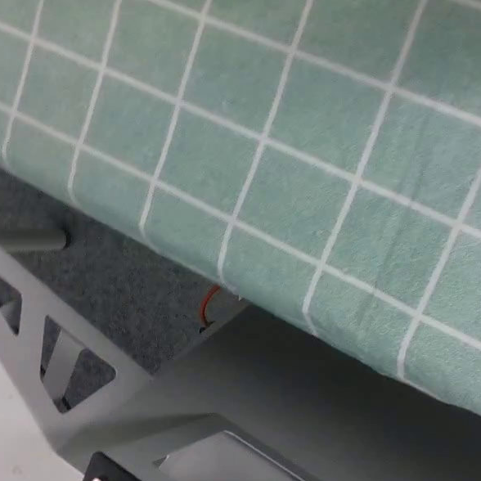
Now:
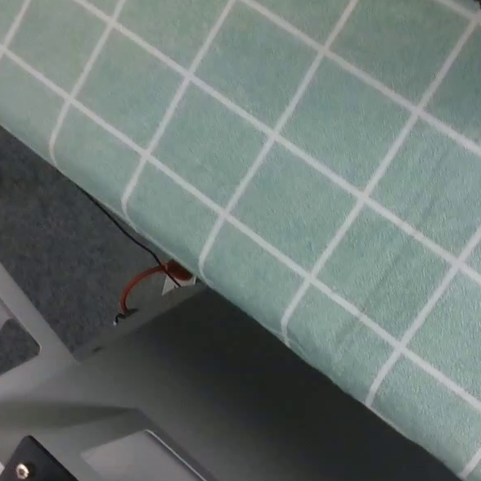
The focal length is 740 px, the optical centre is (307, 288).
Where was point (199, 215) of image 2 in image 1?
[210, 226]
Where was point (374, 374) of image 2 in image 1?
[398, 345]
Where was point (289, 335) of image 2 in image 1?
[313, 323]
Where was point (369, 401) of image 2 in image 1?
[400, 372]
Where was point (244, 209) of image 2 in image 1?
[249, 213]
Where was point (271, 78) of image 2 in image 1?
[251, 83]
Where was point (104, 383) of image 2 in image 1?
[182, 396]
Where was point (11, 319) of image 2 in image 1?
[84, 350]
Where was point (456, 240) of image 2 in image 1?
[452, 203]
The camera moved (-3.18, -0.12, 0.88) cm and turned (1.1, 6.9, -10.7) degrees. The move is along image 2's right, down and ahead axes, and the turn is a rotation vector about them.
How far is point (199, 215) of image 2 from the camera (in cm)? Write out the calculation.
Match in image 1: (210, 226)
Lens distortion: small
With the camera's turn undone = (210, 226) rotated by (-1.1, -6.9, 10.7) degrees = (131, 213)
Parallax in x = 131 - 199 = -68 px
Pixels from centre = 131 - 307 = -176 px
Depth = (focal length * move right - pixels from centre * move ahead) / parallax = (740 * (-3.18) - (-176) * 0.88) / (-68) = (-2353.2 - (-154.88)) / (-68) = -2198.32 / (-68) = 32.3 cm
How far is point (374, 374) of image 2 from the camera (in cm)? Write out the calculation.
Match in image 1: (398, 345)
Lens distortion: small
With the camera's turn undone = (398, 345) rotated by (-1.1, -6.9, 10.7) degrees = (296, 366)
Parallax in x = 296 - 374 = -78 px
Pixels from centre = 296 - 307 = -11 px
Depth = (focal length * move right - pixels from centre * move ahead) / parallax = (740 * (-3.18) - (-11) * 0.88) / (-78) = (-2353.2 - (-9.68)) / (-78) = -2343.52 / (-78) = 30.0 cm
